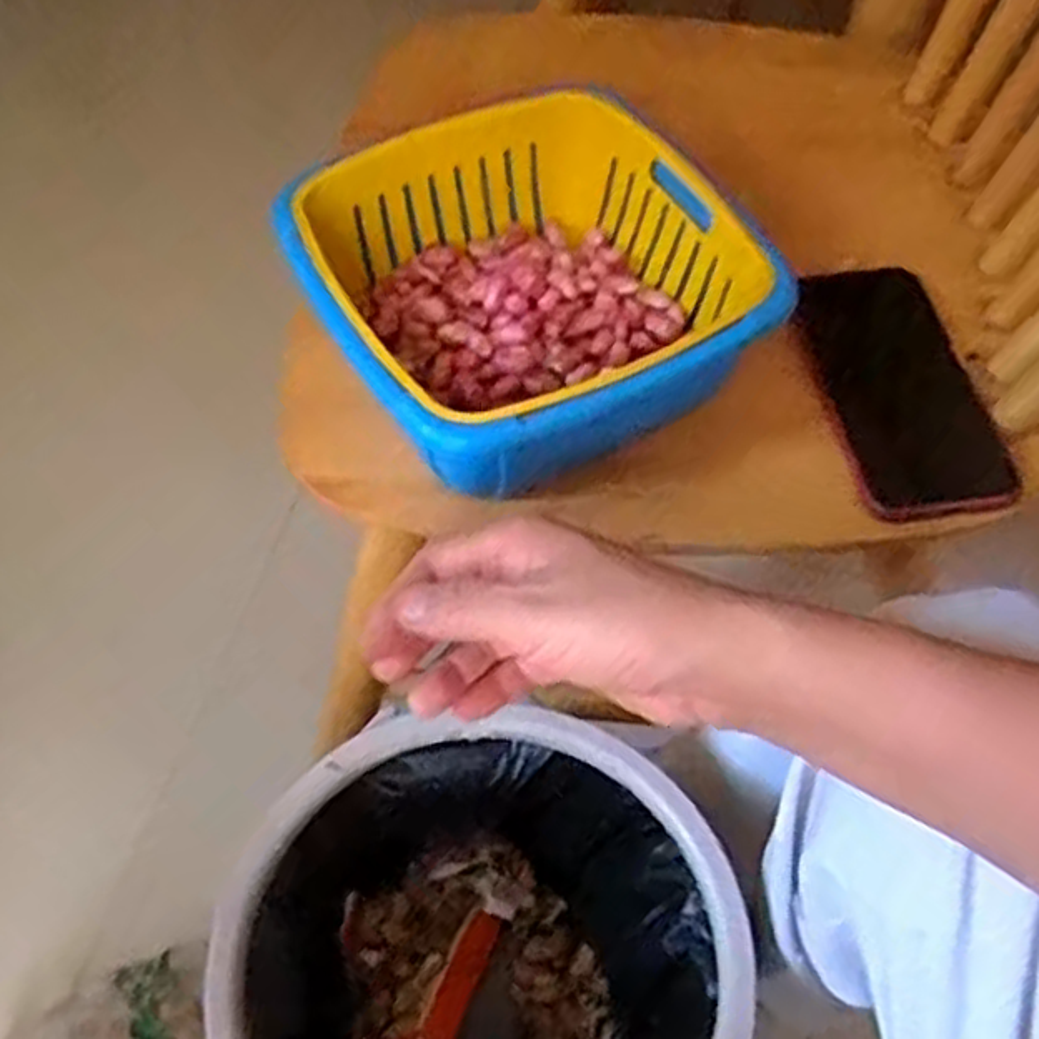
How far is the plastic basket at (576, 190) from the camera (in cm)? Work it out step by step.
Opposite edges: (348, 364), (713, 183)
True size ~ 20.2 cm
Apparent size = sqrt((713 - 348)**2 + (364 - 183)**2) = 407 px
Focal length ~ 1050 px
Distance = focal length * true size / apparent size = 1050 * 20.2 / 407 = 52.1 cm
